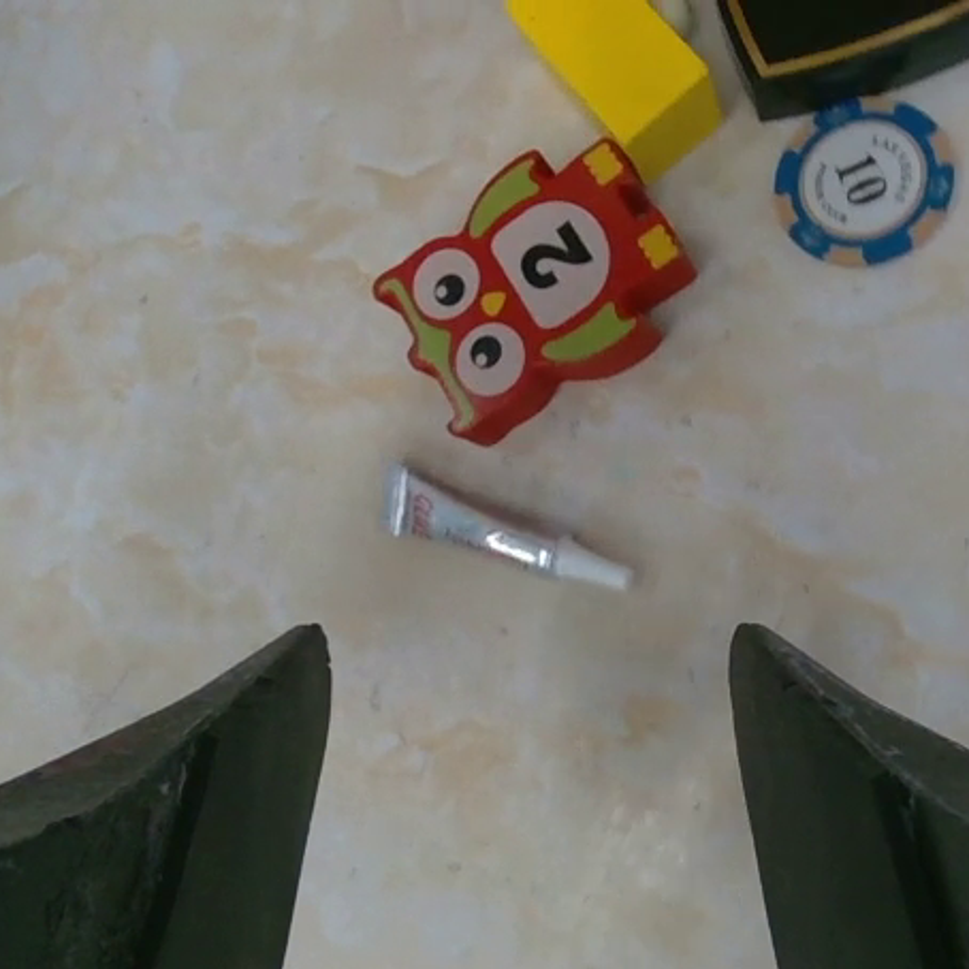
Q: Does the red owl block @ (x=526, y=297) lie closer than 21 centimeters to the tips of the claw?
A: yes
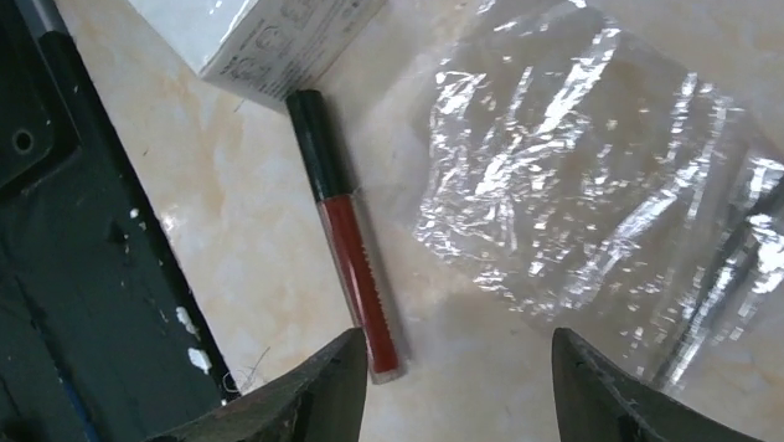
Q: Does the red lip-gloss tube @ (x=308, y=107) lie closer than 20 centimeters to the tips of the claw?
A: yes
